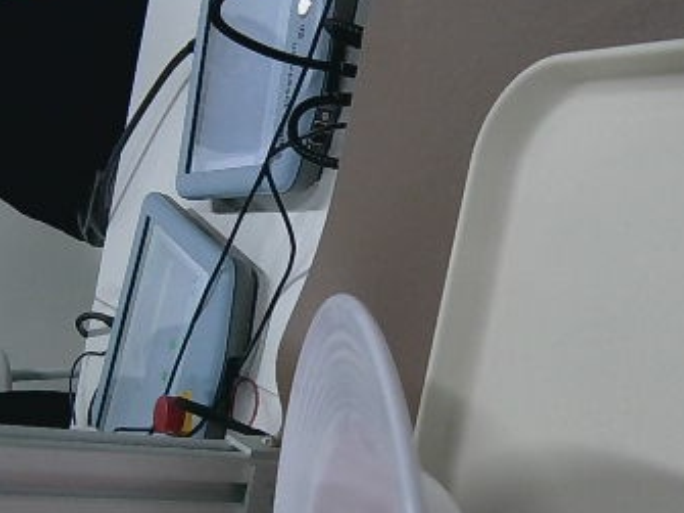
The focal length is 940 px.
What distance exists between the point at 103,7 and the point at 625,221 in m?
1.171

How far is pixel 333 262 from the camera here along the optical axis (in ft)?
1.323

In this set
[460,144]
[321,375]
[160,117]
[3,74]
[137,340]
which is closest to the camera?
[321,375]

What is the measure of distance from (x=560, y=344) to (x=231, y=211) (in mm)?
524

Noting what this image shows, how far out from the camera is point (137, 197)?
100.8cm

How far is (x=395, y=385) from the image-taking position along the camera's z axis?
0.568 ft

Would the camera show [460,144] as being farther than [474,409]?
Yes

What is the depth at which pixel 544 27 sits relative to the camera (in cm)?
31.2

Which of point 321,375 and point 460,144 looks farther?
point 460,144

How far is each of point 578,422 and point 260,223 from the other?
48.0cm

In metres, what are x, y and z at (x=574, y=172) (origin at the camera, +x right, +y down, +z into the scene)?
(0.071, -0.025, 0.287)

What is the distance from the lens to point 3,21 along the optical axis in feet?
4.238

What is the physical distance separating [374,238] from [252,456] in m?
0.103

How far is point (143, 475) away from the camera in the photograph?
0.367 metres

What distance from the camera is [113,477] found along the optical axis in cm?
36.1

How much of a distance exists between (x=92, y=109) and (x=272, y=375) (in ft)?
2.538

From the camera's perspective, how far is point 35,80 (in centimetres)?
130.5

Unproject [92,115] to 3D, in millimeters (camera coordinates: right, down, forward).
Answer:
(-346, -195, 1328)

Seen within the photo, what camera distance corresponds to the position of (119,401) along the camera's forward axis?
860 mm

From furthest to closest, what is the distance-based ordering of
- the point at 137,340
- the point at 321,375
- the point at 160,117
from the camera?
the point at 160,117
the point at 137,340
the point at 321,375

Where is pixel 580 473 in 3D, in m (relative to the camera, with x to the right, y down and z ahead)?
(0.067, 0.061, 0.263)

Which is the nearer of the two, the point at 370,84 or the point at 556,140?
the point at 556,140

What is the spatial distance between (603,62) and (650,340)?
0.081 metres
